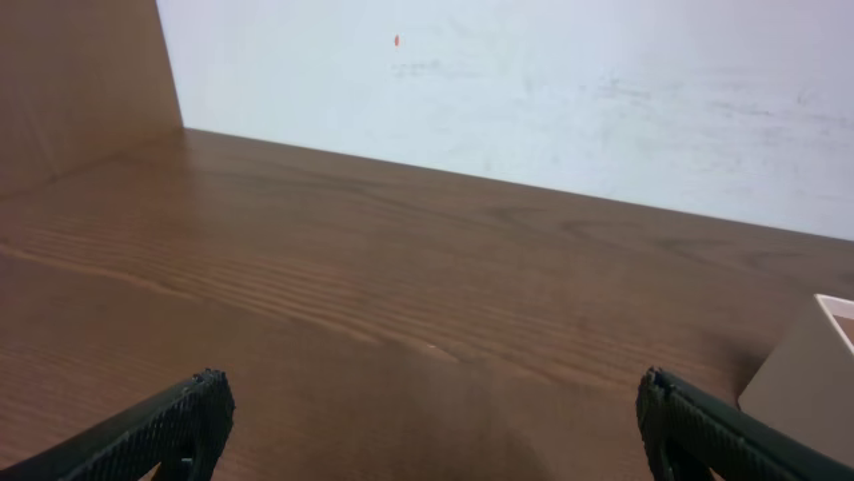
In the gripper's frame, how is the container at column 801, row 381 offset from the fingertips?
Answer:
right 0.216 meters, down 0.111 meters and forward 0.118 meters
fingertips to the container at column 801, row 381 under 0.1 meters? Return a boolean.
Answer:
false
